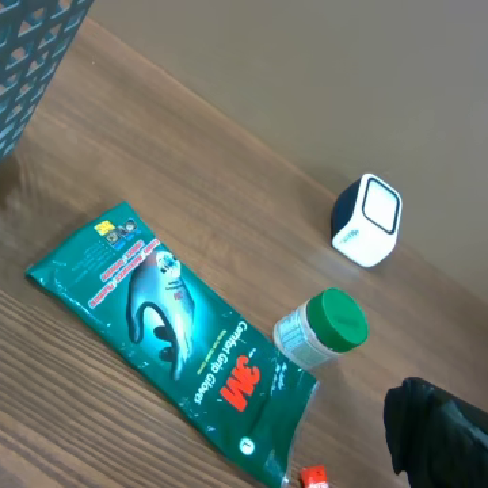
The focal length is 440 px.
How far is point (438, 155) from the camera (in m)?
0.71
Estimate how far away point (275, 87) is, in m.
0.70
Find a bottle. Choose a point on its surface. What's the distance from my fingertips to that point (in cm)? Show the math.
Where the fingertips would meet: pixel (183, 400), depth ≈ 9.5 cm
Bottle: pixel (323, 330), depth ≈ 44.4 cm
Forward = object depth - fingertip depth = 44.4 - 9.5 = 34.9 cm
Right of the fingertips ≈ 13.7 cm
Down from the fingertips ≈ 5.2 cm
Straight-line distance = √(forward² + right² + down²) = √(34.9² + 13.7² + 5.2²) = 37.9 cm
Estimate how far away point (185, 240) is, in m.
0.52
